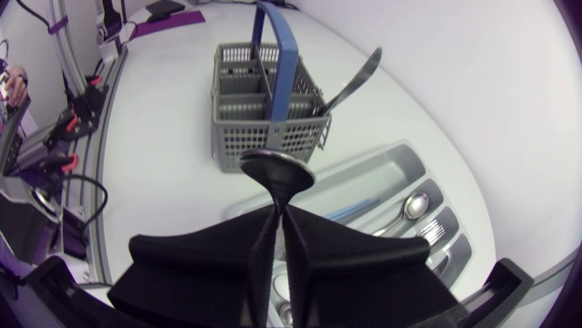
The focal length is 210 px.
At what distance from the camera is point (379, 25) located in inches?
24.58

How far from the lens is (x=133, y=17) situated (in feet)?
2.610

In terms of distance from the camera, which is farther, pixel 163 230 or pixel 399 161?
pixel 399 161

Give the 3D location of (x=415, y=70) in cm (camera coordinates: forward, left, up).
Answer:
(57.3, -46.3, 29.0)

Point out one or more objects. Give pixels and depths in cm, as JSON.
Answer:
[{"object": "spoon", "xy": [277, 169], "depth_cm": 9.9}]

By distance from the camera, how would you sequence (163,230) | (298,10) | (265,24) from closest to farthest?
(163,230)
(265,24)
(298,10)

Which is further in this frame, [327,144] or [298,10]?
[298,10]

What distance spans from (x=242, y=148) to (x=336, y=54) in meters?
0.587

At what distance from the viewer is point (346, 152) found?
390 millimetres

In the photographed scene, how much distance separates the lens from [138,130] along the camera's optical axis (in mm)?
339

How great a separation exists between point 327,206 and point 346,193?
4.5 centimetres

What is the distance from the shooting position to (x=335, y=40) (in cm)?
76.8

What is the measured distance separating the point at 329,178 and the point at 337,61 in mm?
497

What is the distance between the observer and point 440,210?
27.4 centimetres

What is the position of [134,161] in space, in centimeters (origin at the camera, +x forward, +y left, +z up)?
(29.9, 26.4, -1.4)

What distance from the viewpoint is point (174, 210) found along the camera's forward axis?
0.880 ft

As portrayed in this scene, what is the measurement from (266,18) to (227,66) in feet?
2.200

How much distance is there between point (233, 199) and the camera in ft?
0.973
